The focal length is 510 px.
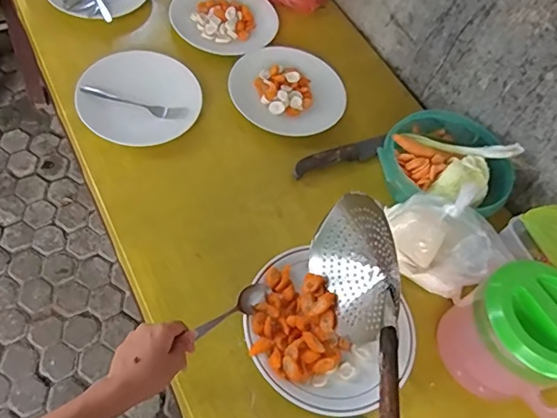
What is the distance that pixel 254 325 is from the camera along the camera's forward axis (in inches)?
26.14

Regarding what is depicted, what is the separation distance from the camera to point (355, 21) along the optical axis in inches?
42.48

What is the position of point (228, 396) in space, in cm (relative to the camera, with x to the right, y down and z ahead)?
(-6.6, 23.9, 64.2)

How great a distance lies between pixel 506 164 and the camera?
0.83m

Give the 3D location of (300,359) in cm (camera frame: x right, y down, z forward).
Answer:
(2.5, 19.2, 65.5)

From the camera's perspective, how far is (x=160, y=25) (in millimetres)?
953

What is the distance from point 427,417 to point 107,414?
0.42 metres

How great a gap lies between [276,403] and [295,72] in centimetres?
55.2

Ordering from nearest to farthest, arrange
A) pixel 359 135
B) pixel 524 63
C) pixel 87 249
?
pixel 524 63 → pixel 359 135 → pixel 87 249

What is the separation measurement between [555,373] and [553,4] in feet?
1.56

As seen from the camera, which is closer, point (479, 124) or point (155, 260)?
point (155, 260)

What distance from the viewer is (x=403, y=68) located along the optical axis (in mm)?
1011

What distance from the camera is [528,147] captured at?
84.3 cm

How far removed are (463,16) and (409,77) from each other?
0.17 m

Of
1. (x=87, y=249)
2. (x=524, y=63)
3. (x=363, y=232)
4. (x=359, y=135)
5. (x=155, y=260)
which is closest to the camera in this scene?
(x=363, y=232)

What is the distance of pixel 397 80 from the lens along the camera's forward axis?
1033 mm

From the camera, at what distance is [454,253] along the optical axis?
740mm

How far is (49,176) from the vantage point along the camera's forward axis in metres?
1.65

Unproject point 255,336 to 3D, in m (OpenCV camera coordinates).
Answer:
(-0.033, 0.165, 0.659)

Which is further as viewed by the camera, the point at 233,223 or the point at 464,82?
the point at 464,82

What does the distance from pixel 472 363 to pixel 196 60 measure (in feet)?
2.17

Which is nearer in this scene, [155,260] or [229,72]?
[155,260]

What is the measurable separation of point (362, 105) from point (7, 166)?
1269 mm
